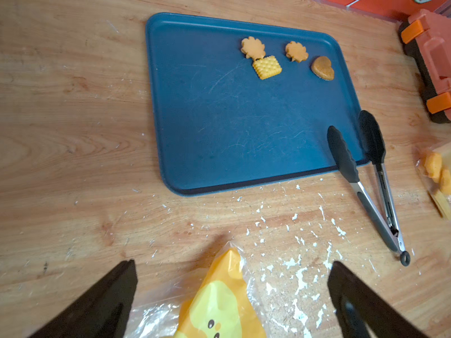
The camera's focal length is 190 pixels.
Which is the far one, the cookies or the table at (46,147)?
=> cookies
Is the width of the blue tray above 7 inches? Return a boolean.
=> True
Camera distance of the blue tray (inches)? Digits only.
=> 11.2
